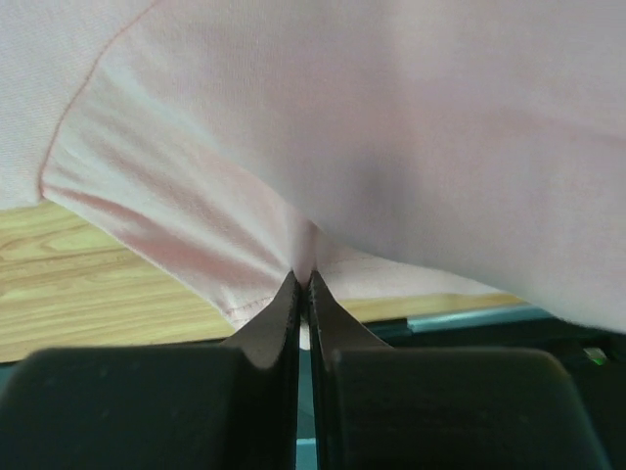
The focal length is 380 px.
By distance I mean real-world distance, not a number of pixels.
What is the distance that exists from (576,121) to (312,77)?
0.254 ft

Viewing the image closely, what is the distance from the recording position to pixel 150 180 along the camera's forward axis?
0.13 meters

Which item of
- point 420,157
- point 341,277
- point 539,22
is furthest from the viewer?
point 341,277

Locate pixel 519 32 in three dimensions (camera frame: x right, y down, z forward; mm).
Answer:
(54, -51, 96)

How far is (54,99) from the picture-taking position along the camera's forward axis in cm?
11.2

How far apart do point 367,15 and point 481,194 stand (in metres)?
0.07

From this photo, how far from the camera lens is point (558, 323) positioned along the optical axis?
0.545ft

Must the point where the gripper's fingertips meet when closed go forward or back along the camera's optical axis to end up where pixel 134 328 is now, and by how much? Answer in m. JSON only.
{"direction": "forward", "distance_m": 0.038}

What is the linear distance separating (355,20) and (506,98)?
0.05 metres

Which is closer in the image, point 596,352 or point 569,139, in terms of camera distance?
point 569,139

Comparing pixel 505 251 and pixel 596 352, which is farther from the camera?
pixel 596 352

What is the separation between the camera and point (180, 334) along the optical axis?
0.621 ft

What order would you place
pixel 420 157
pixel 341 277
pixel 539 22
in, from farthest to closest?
1. pixel 341 277
2. pixel 420 157
3. pixel 539 22

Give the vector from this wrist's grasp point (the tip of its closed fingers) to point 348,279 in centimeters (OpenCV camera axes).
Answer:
(1.7, -0.2, 0.2)

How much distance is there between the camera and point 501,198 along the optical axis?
4.87 inches

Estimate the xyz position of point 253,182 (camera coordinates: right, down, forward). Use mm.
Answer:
(-18, -17, 127)

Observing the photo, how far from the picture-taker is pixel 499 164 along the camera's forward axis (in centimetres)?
11.8

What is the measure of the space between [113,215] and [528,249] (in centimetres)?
14.9

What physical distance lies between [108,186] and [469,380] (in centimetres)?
13.1

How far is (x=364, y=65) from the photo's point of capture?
0.10 meters

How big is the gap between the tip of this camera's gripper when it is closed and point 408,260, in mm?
40

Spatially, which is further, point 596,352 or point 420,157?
point 596,352

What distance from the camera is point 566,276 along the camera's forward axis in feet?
0.45

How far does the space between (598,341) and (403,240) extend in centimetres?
10.3

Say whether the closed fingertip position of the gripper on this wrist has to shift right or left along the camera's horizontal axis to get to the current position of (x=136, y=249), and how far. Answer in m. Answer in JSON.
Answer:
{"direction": "left", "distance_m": 0.065}

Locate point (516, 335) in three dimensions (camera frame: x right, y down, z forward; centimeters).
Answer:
(9.5, 4.6, 17.1)

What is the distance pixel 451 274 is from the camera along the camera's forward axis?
0.484 feet
